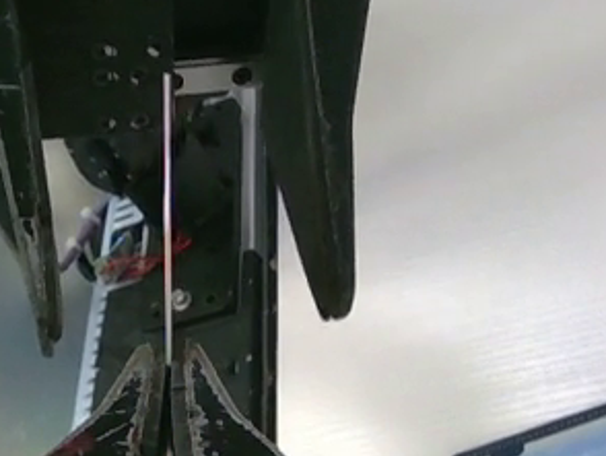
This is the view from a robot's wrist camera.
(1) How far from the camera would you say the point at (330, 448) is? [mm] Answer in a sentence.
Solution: Measured from the camera, the point at (330, 448) is 425mm away.
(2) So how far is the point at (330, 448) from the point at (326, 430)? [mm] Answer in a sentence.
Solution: As the crow flies, the point at (330, 448) to the point at (326, 430) is 11mm.
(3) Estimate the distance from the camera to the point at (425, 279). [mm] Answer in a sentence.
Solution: From the lens, the point at (425, 279) is about 464mm away.
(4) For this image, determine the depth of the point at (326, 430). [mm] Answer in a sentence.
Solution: The camera is separated from the point at (326, 430) by 433mm.
